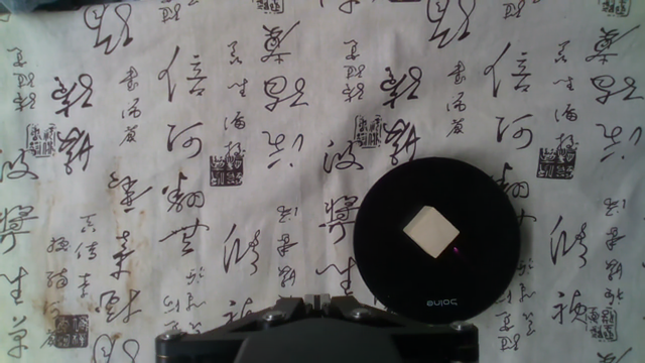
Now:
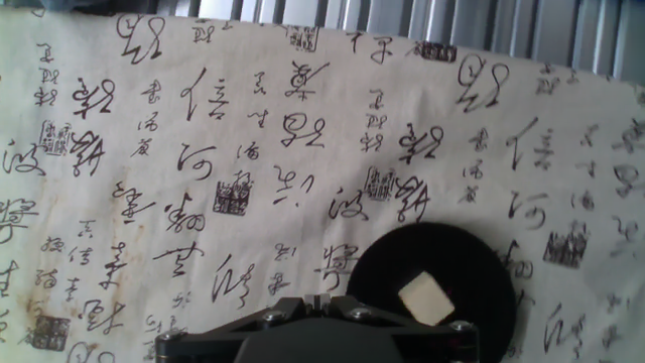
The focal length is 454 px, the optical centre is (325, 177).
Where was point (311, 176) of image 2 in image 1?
[301, 135]
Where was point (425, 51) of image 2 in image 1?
out of view
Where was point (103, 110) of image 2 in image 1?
[84, 105]
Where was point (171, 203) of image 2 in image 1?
[168, 184]
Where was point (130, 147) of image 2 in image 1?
[117, 137]
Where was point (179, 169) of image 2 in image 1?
[170, 150]
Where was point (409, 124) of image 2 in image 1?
[387, 68]
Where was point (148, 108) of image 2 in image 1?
[129, 95]
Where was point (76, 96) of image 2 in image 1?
[55, 95]
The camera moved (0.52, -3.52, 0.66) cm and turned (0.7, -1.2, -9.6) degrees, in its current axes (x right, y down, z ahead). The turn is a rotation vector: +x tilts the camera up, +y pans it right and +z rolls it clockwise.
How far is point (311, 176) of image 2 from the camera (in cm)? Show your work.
Same point in image 1: (301, 135)
Lens distortion: small
Without the rotation = (301, 135) rotated by (-0.7, 1.2, 9.6) degrees = (317, 138)
Shift in y = 138 - 176 = -38 px
Pixels from centre = 138 - 177 = -39 px
Depth = (focal length * move down - pixels from centre * move ahead) / shift = (454 * (-3.52) - (-39) * 0.66) / (-38) = (-1598.08 - (-25.74)) / (-38) = -1572.34 / (-38) = 41.4 cm
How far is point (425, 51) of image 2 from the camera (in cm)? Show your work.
Same point in image 1: out of view, so can't triangulate
Estimated depth ~ 40.4 cm
